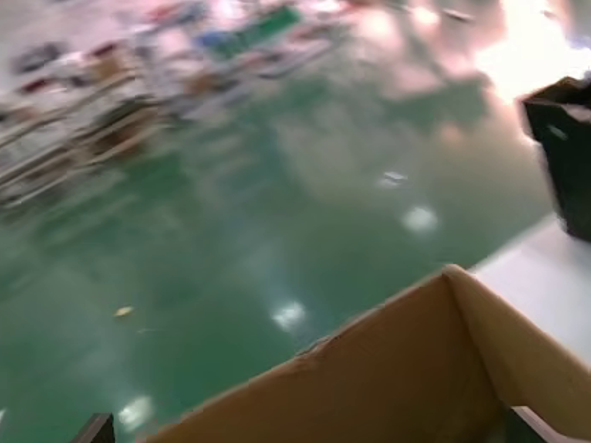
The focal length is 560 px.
the depth at the point at x=192, y=98, in m?
5.32 m
Find the distance between the point at x=283, y=29 and the camera. In m, please.
5.32 m
please estimate depth for the point at x=36, y=122
In m, please.
5.02 m
Work out whether the point at x=316, y=409 or the point at x=3, y=84 is the more distant one.
The point at x=3, y=84
Estimate the true distance between the point at x=36, y=122 and the point at x=84, y=46. In m, please.
0.88 m
Along the viewing direction, how far away is the point at x=84, y=46, in m?
5.24 m
